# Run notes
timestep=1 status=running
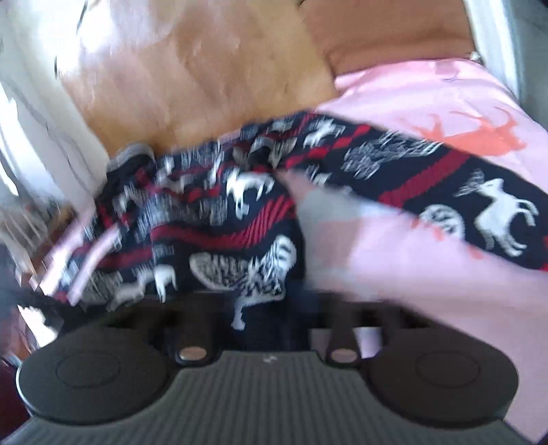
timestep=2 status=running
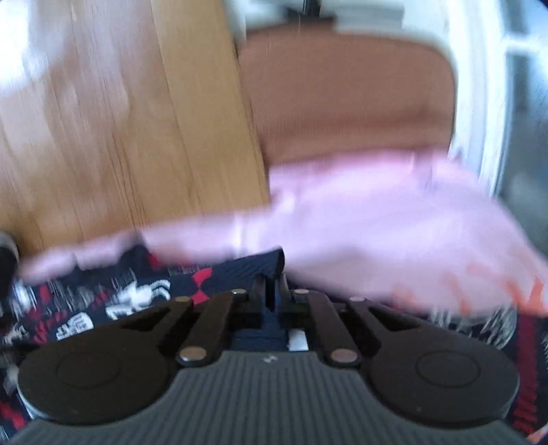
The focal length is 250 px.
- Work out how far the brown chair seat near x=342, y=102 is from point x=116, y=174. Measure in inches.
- 13.0 inches.
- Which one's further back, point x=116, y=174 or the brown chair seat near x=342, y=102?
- Point x=116, y=174.
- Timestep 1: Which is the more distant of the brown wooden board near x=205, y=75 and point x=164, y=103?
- Point x=164, y=103.
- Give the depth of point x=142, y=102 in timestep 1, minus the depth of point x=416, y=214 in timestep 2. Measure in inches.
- 11.8 inches.
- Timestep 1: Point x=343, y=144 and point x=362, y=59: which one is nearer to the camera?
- Point x=343, y=144.
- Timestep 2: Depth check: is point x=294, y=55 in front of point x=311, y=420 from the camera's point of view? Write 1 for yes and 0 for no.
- 0
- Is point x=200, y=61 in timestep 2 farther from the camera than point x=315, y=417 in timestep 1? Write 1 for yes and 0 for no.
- 1
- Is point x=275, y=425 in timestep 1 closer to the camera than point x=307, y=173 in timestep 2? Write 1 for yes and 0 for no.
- 1
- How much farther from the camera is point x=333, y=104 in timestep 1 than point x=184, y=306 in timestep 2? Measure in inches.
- 10.1 inches.
